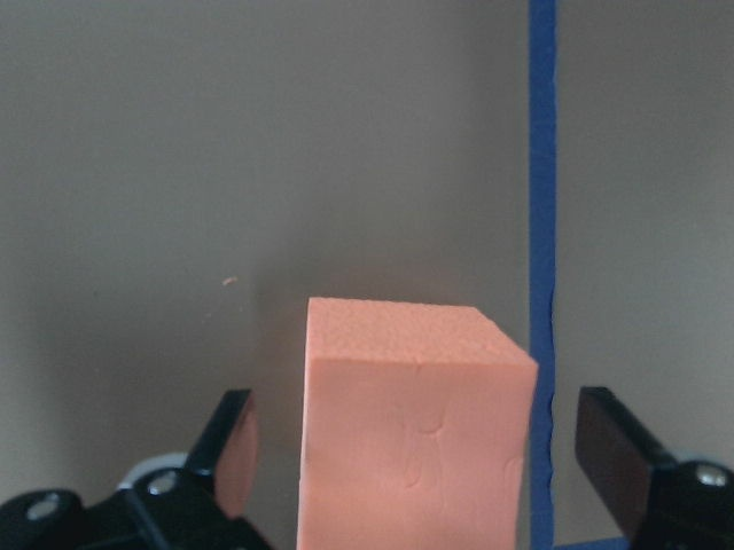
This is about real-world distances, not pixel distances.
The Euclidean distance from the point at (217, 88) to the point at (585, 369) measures 17 cm.
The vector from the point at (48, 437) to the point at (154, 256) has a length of 8 cm.
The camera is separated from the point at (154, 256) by 18 cm.
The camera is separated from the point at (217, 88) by 17 cm.
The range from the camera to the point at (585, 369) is 21 cm.
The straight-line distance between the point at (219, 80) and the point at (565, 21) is 12 cm.
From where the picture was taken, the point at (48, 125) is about 17 cm away.
